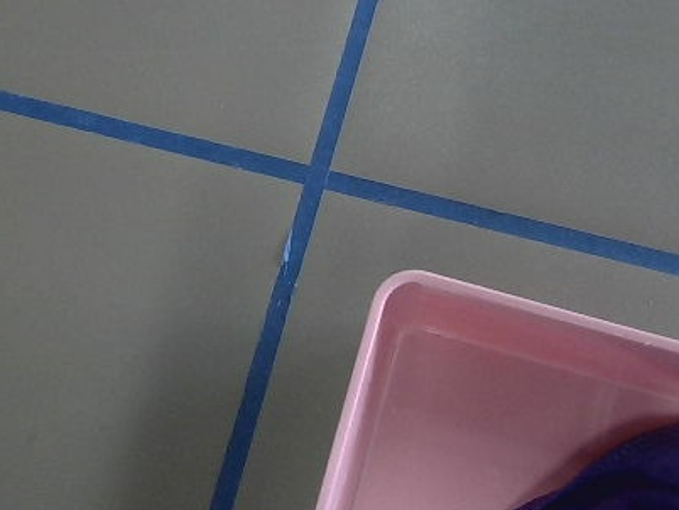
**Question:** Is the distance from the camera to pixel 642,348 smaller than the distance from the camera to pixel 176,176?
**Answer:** Yes

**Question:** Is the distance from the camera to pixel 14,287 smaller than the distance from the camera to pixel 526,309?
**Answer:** No

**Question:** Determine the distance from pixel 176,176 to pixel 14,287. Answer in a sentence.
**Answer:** That's roughly 9.3 cm.

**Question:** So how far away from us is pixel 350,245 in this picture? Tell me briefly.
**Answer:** Looks like 38.1 cm.

